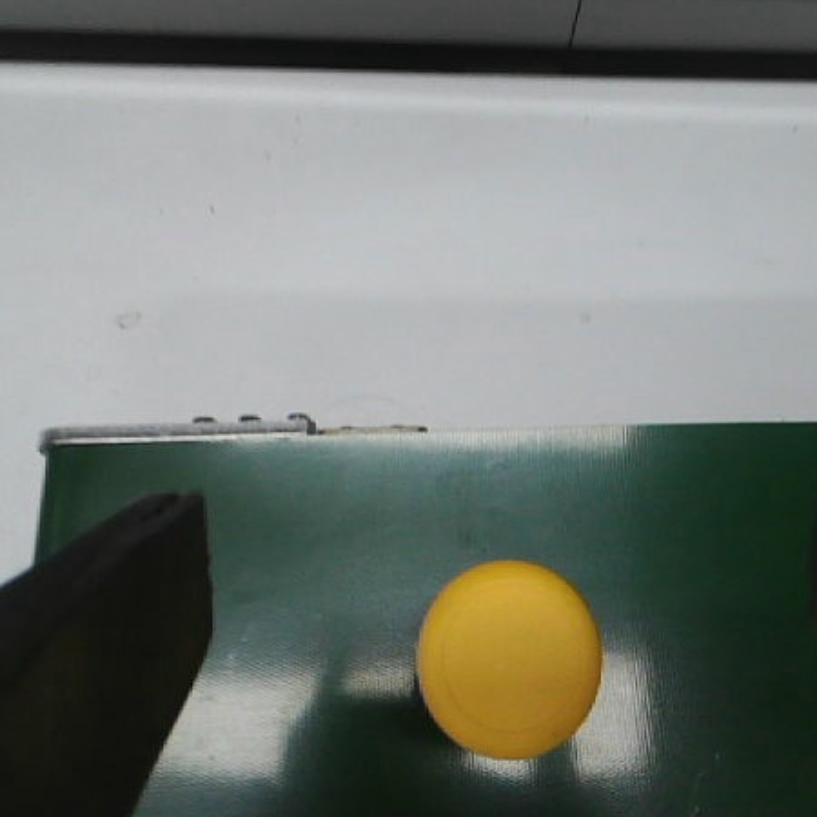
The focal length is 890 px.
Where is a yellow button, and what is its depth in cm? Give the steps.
Position in the image: (511, 643)
Endpoints: (418, 659), (601, 659)
Size in the image = 601 − 418 = 183 px
Physical size ≈ 3.5 cm
Distance from the camera = focal length × physical size / size in the image = 890 × 3.5 / 183 = 17.0 cm
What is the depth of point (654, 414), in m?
0.34
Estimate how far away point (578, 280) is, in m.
0.36
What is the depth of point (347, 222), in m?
0.37
